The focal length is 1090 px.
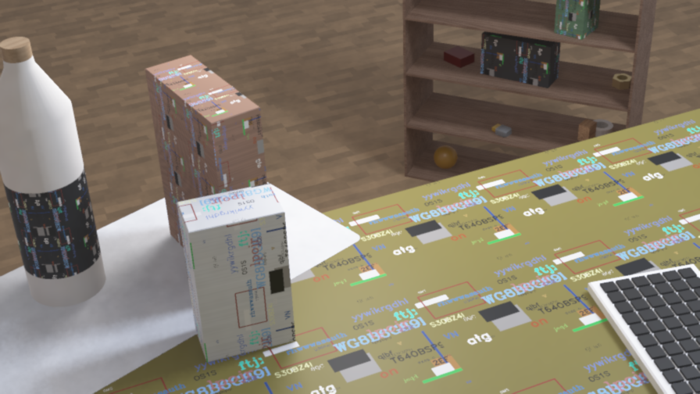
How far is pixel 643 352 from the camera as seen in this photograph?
3.713 feet

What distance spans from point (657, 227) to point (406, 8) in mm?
1268

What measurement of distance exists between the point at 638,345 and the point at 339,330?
0.32 m

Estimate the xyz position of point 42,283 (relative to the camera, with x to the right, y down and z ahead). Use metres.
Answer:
(-0.349, 0.098, 1.238)

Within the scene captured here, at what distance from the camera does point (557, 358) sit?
3.770 feet

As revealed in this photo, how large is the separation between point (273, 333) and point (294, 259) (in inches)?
6.24

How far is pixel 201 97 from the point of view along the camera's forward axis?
1177 millimetres

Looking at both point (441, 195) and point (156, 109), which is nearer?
point (156, 109)

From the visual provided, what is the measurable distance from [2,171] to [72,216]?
0.290 ft

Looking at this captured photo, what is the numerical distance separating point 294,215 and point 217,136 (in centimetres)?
27.8

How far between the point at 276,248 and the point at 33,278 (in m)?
0.32

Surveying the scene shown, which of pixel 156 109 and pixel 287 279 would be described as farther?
pixel 156 109

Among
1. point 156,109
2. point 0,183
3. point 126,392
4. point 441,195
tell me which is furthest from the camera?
point 0,183

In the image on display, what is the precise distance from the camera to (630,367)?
1.13 m

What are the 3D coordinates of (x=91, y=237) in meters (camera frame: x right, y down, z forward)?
(-0.294, 0.046, 1.240)

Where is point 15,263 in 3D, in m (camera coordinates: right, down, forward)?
(-0.762, 0.150, 2.482)

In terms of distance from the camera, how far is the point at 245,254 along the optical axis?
110.7 centimetres

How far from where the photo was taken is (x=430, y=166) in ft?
9.04

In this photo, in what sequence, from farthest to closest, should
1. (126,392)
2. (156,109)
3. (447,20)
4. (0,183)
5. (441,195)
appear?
(0,183) → (447,20) → (441,195) → (156,109) → (126,392)

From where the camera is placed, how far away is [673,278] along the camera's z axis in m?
1.23

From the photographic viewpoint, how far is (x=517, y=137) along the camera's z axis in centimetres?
258.4

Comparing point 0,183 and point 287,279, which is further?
point 0,183

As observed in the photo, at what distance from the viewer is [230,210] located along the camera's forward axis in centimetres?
110.0
